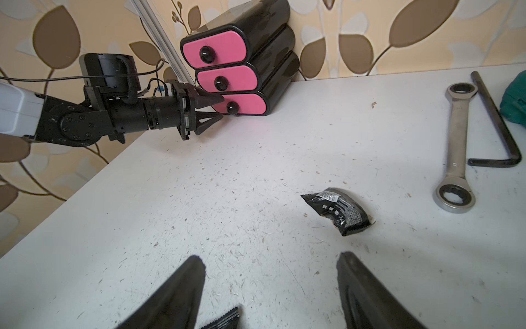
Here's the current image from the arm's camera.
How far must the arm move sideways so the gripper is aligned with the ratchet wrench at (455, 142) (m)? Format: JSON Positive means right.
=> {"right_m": 0.253}
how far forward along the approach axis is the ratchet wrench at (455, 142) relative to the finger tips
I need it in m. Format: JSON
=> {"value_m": 0.172}
